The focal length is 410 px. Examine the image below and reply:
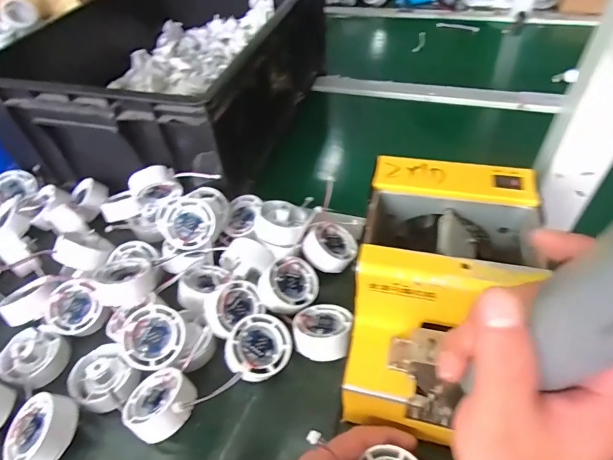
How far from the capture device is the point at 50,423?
1.070 ft

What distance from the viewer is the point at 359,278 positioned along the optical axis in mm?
284

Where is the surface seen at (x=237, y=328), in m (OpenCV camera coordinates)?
(-0.061, 0.087, 0.362)

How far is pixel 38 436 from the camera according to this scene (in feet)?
1.065

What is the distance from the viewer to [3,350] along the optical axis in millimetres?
392

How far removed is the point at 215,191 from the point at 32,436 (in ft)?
0.912

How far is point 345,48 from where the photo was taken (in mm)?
1179

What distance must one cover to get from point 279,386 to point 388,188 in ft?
0.673

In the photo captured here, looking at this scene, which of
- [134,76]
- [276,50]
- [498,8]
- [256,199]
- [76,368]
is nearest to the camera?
[76,368]

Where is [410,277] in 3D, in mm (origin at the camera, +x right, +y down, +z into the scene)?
(69, 32, 272)

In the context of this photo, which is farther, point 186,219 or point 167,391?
point 186,219

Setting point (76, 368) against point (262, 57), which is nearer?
point (76, 368)

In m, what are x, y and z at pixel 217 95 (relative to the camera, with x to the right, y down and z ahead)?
(-0.092, -0.139, 0.415)

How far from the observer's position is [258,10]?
0.734m

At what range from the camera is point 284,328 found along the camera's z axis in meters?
0.376

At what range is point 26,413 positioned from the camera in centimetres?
34.8

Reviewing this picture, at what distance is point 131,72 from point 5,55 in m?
0.179

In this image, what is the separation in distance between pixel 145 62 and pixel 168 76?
0.049 m

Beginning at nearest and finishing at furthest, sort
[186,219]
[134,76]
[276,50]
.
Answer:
[186,219]
[276,50]
[134,76]

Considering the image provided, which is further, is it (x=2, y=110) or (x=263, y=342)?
(x=2, y=110)

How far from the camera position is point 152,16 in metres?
0.783

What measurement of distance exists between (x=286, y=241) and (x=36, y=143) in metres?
0.364

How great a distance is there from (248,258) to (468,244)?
219 mm
